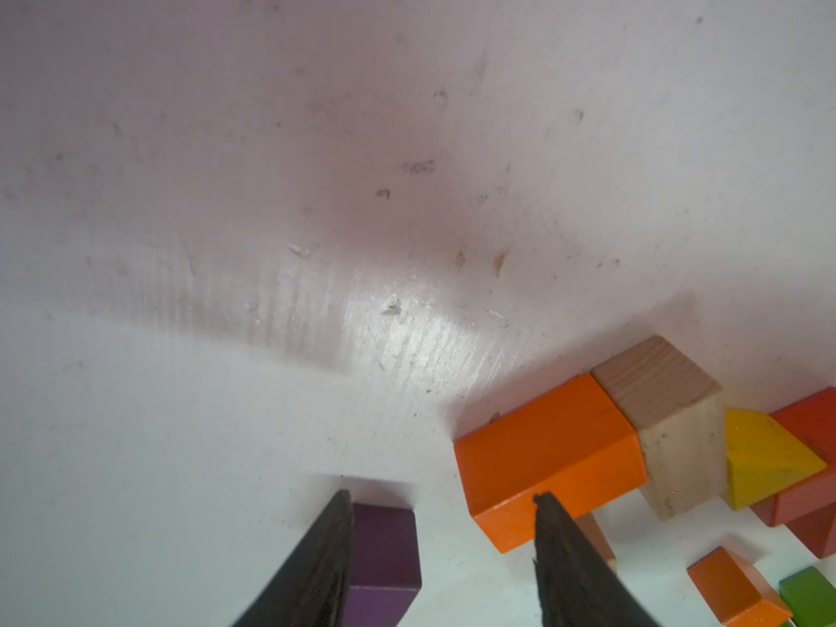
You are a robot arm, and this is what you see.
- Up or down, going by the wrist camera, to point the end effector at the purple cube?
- down
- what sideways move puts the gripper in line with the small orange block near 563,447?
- right: 0.041 m
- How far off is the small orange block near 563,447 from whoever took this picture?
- 0.119 m
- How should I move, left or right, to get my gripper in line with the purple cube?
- left
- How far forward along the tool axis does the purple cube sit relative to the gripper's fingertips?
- 0.009 m
